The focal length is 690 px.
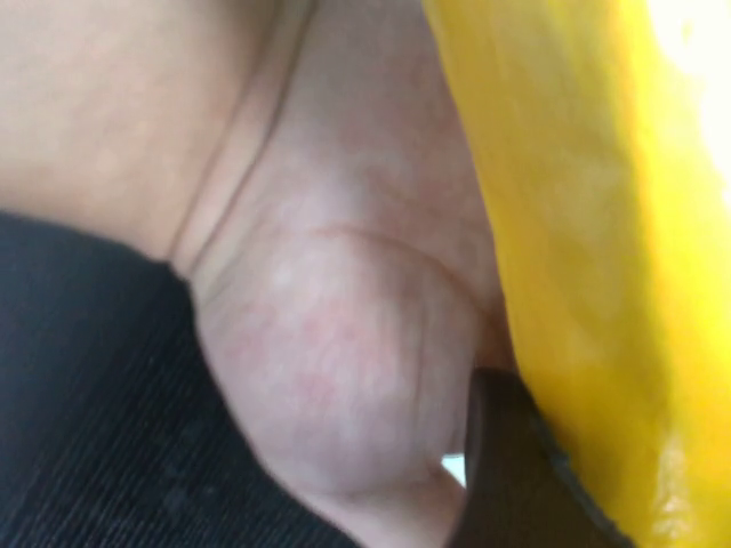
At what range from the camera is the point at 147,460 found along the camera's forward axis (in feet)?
0.987

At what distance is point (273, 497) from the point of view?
0.298 meters

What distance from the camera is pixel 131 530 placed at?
302 mm
